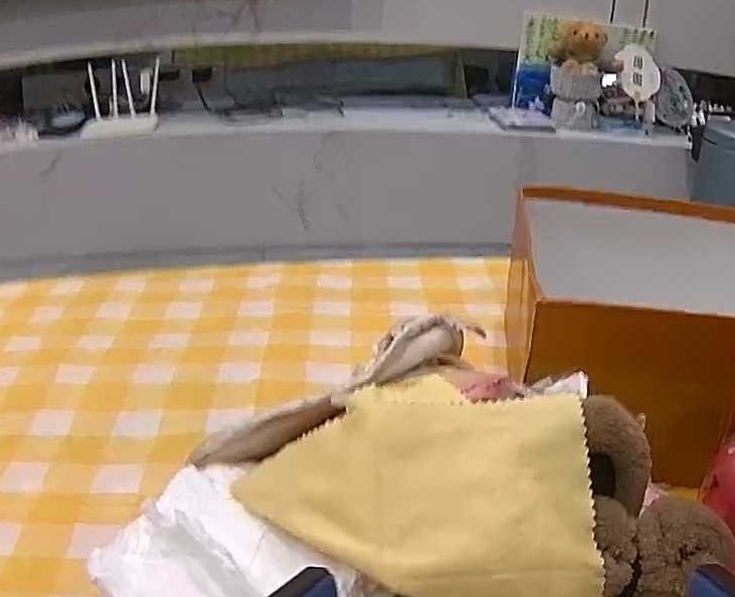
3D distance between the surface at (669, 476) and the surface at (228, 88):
174.1 cm
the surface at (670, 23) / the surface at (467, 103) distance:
61.1 cm
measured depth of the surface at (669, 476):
39.7 cm
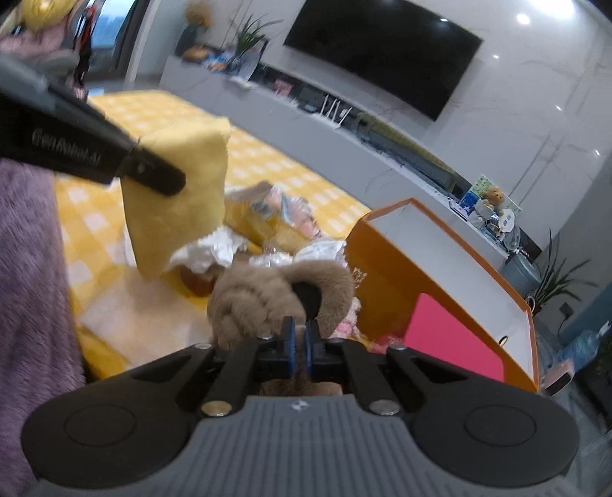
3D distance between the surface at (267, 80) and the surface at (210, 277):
213.7 cm
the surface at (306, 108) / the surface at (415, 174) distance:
83.5 cm
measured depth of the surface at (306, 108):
171.5 cm
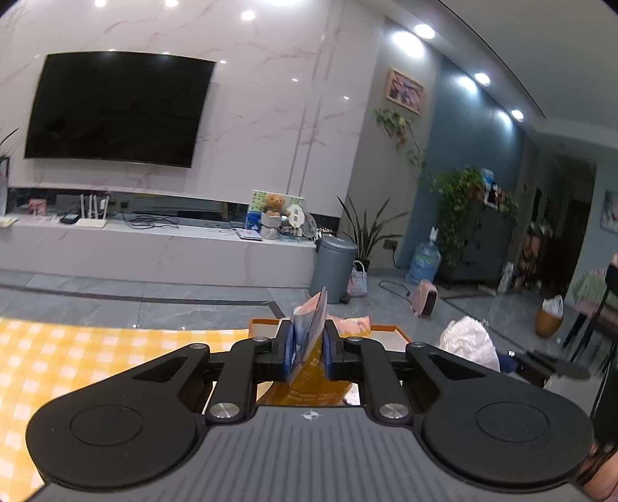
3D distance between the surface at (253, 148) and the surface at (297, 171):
34.9 cm
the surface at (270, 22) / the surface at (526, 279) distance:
476.2 cm
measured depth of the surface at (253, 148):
172.7 cm
